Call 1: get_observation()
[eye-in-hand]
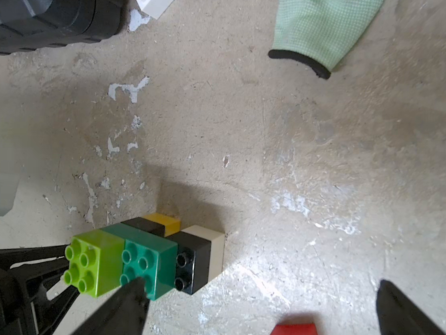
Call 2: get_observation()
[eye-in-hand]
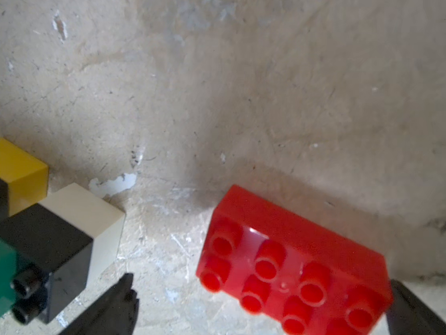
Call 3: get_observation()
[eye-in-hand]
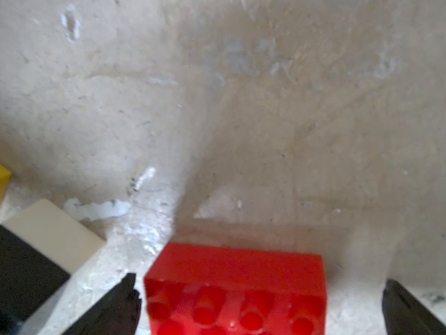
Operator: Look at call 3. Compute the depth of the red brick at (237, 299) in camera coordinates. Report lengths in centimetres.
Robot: 9.2 centimetres
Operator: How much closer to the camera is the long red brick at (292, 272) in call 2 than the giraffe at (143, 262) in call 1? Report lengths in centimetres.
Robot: 8.6 centimetres
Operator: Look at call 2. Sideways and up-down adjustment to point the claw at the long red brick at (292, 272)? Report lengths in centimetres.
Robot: 1.2 centimetres to the right, 1.0 centimetres up
